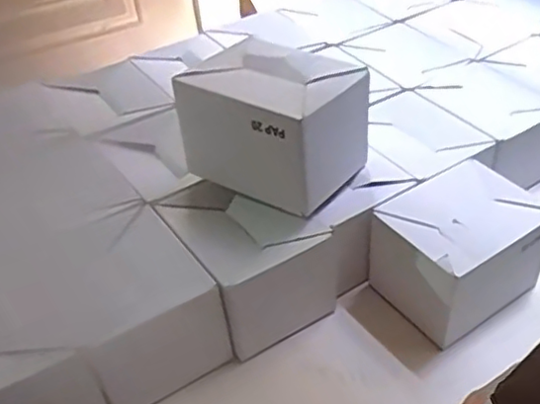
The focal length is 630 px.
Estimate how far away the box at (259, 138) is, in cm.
48.3
